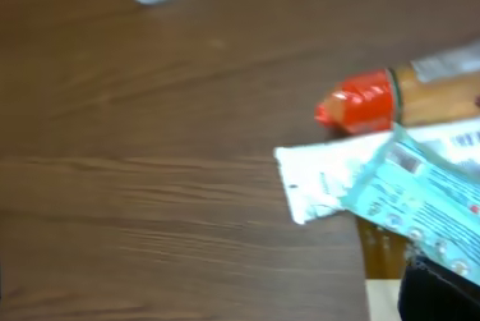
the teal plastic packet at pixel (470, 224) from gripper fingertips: 287 millimetres
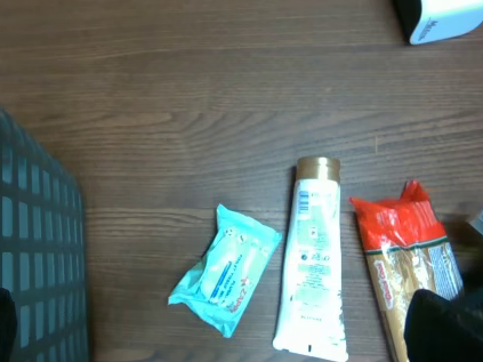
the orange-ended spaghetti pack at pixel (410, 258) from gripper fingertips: 355 millimetres
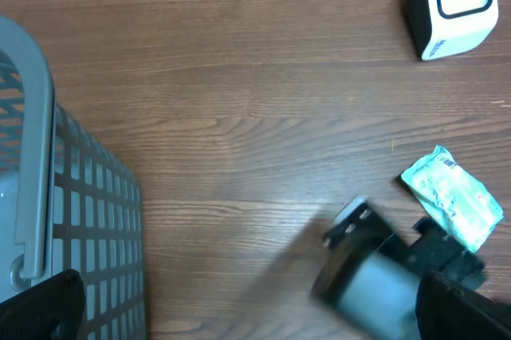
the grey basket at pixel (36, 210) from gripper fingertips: 133 millimetres
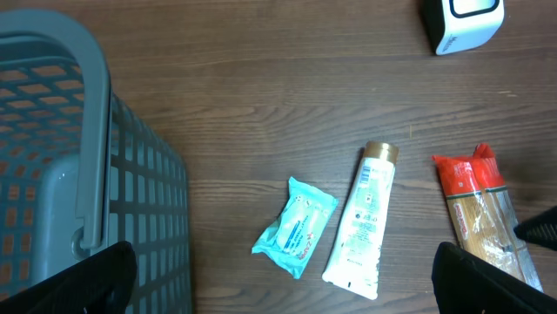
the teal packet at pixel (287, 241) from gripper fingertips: 315 millimetres
